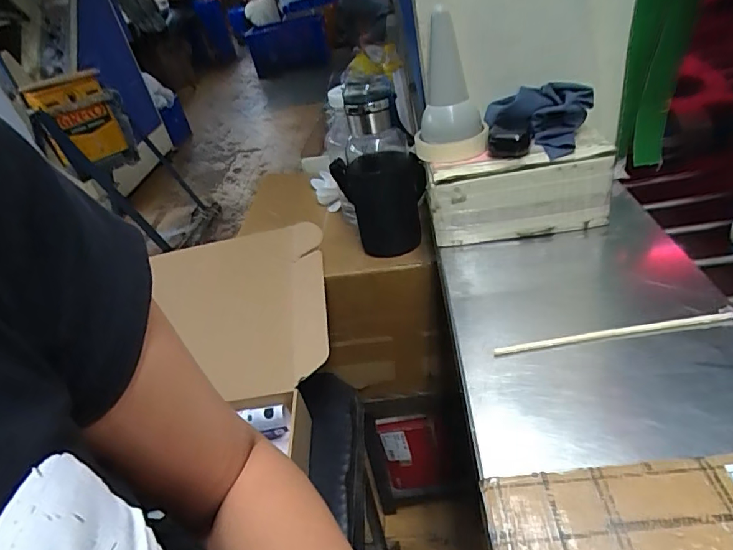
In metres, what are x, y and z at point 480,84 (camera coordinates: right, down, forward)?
(0.158, -0.265, 0.672)

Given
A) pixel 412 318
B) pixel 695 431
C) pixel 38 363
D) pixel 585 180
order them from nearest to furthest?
pixel 38 363 → pixel 695 431 → pixel 585 180 → pixel 412 318

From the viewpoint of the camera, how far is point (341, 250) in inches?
30.63

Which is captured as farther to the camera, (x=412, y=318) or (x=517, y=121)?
(x=412, y=318)

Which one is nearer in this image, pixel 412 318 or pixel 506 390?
pixel 506 390

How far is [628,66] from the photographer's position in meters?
0.577

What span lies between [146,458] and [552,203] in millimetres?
460

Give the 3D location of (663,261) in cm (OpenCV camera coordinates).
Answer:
(31.4, -1.4, 51.1)

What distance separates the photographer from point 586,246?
1.788 ft

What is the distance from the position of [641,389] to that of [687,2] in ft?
1.553

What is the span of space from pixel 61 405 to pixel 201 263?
2.001 ft

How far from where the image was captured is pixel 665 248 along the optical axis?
513 millimetres

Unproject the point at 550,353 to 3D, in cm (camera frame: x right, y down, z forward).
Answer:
(15.7, 6.7, 41.2)

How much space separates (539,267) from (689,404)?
0.769 ft

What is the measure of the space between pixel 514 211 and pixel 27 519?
1.620ft

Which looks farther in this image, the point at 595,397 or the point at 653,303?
the point at 653,303

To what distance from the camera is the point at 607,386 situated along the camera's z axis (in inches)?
14.73

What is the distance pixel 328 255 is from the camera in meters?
0.751

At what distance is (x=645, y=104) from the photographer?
2.038 feet

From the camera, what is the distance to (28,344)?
0.537 ft

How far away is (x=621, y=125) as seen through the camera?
613 mm

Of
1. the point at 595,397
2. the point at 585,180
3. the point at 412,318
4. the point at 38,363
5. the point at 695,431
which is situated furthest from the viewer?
the point at 412,318

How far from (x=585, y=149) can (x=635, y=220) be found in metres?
0.099
